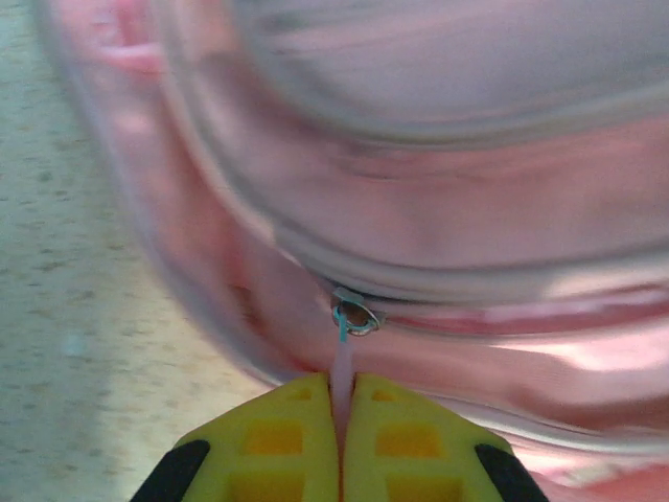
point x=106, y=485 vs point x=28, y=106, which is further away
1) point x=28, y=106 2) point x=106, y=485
1
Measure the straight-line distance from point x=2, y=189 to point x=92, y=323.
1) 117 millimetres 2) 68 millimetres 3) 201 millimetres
2
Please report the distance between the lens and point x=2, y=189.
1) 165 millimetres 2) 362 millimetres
1
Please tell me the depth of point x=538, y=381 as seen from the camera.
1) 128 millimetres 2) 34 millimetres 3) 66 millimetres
1
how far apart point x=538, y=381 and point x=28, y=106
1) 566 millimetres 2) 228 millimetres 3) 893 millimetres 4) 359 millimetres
2
